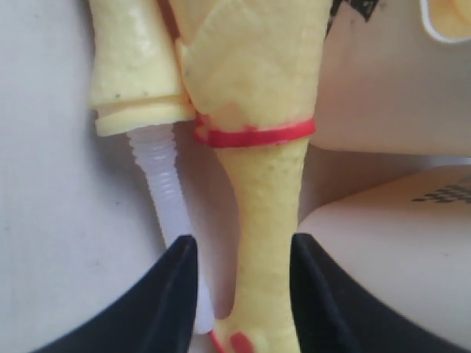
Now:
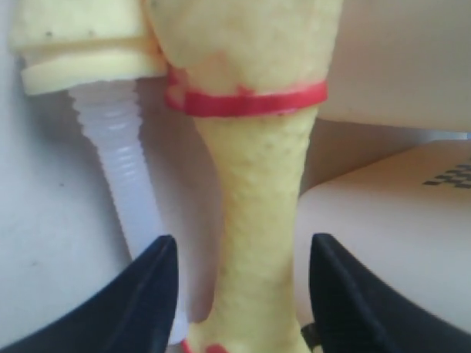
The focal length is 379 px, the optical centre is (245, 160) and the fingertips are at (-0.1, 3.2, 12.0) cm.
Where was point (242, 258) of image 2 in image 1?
[255, 257]
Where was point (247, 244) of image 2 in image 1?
[259, 246]
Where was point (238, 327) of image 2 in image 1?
[255, 316]
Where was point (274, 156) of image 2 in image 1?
[276, 175]
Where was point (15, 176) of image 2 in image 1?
[86, 195]
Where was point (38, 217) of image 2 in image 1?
[100, 227]
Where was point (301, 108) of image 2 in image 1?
[294, 139]
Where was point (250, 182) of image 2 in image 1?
[259, 196]
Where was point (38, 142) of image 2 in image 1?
[103, 171]
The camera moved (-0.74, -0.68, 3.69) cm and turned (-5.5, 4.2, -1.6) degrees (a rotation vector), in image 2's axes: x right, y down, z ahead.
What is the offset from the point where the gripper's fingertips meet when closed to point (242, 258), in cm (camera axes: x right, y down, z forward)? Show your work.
Same point in image 1: (255, 257)
Lens distortion: small
With the camera's turn undone = (255, 257) rotated by (5.5, -4.2, 1.6) degrees = (225, 219)
Disparity in y = 219 - 258 = -39 px
Pixels from centre = 219 - 160 = 59 px
Depth = (focal length * move down - pixels from centre * move ahead) / disparity = (379 * (-0.68) - 59 * 3.69) / (-39) = (-257.72 - 217.71) / (-39) = -475.43 / (-39) = 12.2 cm
Right of the camera = (x - centre x) * depth / focal length = (242 - 245) * 12.2 / 379 = -0.1 cm
Down from the camera = (y - centre y) * depth / focal length = (258 - 160) * 12.2 / 379 = 3.2 cm
Offset = (right, down, depth) - fingertips = (-0.1, 3.2, 12.2) - (-0.1, 3.2, 12.0) = (0.0, 0.0, 0.2) cm
Between the fingers? yes
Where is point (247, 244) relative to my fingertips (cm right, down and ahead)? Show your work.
Same point in image 1: (259, 246)
Lens distortion: small
With the camera's turn undone = (259, 246) rotated by (5.5, -4.2, 1.6) degrees = (229, 208)
Disparity in y = 208 - 244 = -36 px
Pixels from centre = 208 - 160 = 48 px
Depth = (focal length * move down - pixels from centre * move ahead) / disparity = (379 * (-0.68) - 48 * 3.69) / (-36) = (-257.72 - 177.12) / (-36) = -434.84 / (-36) = 12.1 cm
Right of the camera = (x - centre x) * depth / focal length = (247 - 245) * 12.1 / 379 = 0.1 cm
Down from the camera = (y - centre y) * depth / focal length = (244 - 160) * 12.1 / 379 = 2.7 cm
Offset = (right, down, depth) - fingertips = (0.1, 2.7, 12.1) - (-0.1, 3.2, 12.0) = (0.2, -0.5, 0.1) cm
Between the fingers? yes
